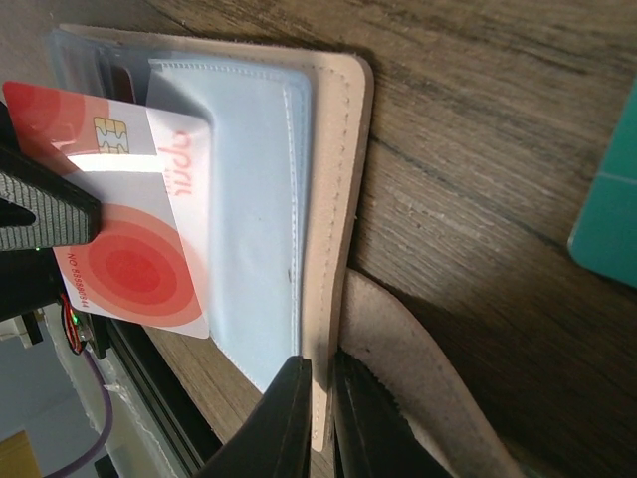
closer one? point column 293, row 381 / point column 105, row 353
point column 293, row 381
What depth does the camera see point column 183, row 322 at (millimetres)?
140 mm
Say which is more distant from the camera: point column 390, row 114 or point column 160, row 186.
point column 160, row 186
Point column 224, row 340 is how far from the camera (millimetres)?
136 mm
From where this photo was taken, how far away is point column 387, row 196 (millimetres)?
71 mm
